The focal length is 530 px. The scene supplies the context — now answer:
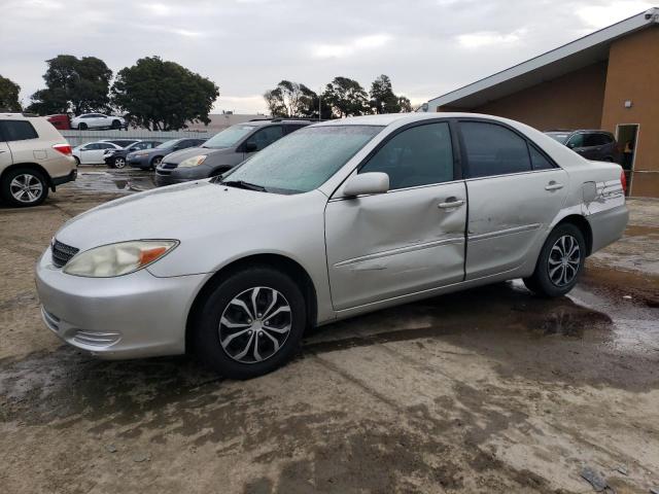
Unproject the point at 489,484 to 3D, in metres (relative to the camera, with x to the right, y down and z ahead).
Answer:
(0.68, 1.01, 2.26)

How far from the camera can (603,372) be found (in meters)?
3.31

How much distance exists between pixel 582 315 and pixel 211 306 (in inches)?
121

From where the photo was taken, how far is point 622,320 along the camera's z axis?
426cm

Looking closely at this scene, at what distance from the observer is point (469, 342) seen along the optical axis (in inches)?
147

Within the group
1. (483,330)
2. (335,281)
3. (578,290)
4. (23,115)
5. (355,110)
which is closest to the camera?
(335,281)

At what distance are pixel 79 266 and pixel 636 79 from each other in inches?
773

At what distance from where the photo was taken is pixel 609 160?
16.6 meters

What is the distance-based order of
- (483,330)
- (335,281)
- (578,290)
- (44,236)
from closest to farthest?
(335,281)
(483,330)
(578,290)
(44,236)

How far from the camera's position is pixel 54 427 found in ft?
8.91

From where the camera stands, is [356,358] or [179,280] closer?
[179,280]

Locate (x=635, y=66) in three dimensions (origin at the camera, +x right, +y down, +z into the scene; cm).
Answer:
(1014, -598, 1764)

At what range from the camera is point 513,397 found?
2.95 m

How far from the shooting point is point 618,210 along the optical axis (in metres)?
4.91

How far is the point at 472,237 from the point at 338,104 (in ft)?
221

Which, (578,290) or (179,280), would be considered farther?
(578,290)

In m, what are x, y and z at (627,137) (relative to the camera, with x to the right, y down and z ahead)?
(10.34, -3.81, 18.48)

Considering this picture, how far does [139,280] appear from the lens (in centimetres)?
279

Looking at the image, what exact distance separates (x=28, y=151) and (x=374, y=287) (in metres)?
8.66

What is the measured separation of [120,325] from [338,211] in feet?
4.65

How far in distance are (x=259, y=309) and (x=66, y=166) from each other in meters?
8.64

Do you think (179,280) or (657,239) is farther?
(657,239)

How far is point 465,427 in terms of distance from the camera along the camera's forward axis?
8.73 ft
